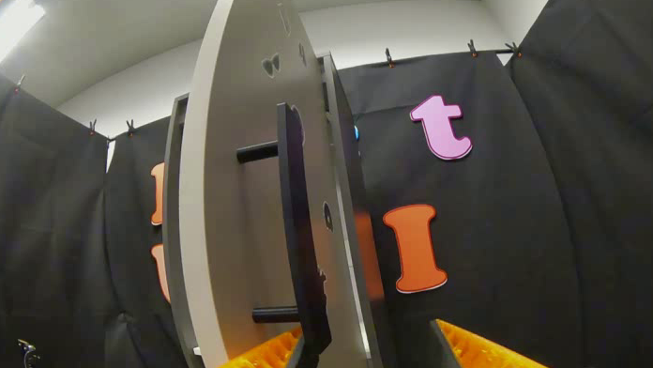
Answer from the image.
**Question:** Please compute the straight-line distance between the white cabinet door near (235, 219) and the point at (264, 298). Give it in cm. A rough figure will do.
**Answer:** 5 centimetres

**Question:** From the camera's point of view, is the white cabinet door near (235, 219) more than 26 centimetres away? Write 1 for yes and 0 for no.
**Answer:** 0

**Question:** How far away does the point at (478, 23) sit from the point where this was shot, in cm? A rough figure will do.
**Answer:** 174 centimetres

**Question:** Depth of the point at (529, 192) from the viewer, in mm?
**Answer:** 823 millimetres

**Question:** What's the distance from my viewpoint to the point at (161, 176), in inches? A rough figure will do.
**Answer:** 49 inches

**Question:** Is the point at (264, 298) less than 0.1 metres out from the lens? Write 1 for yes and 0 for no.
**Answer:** 0

